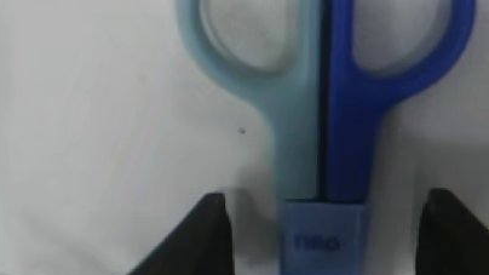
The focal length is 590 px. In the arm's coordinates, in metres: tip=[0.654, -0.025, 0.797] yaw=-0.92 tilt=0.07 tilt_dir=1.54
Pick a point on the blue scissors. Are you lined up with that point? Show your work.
Blue scissors: at (322, 107)
Spot straight below the gripper: (321, 208)
Error right in the image ≈ 0.000 m
Error up in the image ≈ 0.023 m
Image right, in the arm's axes = (cos(yaw), sin(yaw)) = (cos(-0.92), sin(-0.92)) = (0.606, -0.796)
Image up, in the arm's axes = (-sin(yaw), cos(yaw)) = (0.796, 0.606)
Move = error right * image right + error up * image up = 0.000 * (0.606, -0.796) + 0.023 * (0.796, 0.606) = (0.018, 0.014) m
New position = tip + move = (0.654, -0.025) + (0.018, 0.014) = (0.672, -0.011) m
Length of the move = sqrt(0.018^2 + 0.014^2) = 0.023 m
Lined up (within 0.02 m)? 0.023 >= 0.02, so no
